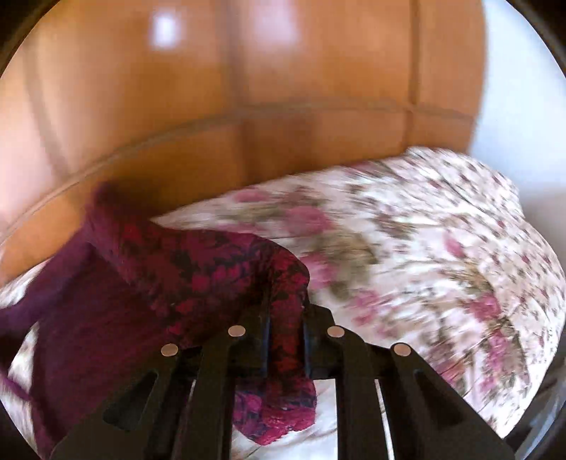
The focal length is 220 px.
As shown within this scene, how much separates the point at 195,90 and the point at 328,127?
25.6cm

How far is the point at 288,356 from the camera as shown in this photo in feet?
0.267

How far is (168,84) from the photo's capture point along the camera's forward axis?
0.249m

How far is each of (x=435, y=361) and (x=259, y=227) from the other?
28.5cm

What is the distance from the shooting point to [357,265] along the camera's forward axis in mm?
260

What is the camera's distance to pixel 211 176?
0.393m

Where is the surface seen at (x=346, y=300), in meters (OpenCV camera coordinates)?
(0.072, 0.070, 0.231)

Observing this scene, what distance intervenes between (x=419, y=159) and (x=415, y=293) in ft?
1.121

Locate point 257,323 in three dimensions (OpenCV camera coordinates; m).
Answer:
(-0.010, 0.036, 0.085)

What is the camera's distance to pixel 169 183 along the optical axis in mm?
374

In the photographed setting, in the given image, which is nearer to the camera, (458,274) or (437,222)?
(458,274)

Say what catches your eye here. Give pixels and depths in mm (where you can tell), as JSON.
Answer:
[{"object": "pale wall", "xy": [513, 88]}, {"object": "garment", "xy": [212, 269]}, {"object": "bedspread", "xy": [425, 248], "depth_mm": 268}]

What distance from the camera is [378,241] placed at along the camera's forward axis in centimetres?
28.0

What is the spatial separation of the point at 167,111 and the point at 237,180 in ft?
0.637

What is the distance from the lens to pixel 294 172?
1.432 ft

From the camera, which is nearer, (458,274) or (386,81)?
(458,274)

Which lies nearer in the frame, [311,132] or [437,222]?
[437,222]

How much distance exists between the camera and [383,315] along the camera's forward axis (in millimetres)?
212
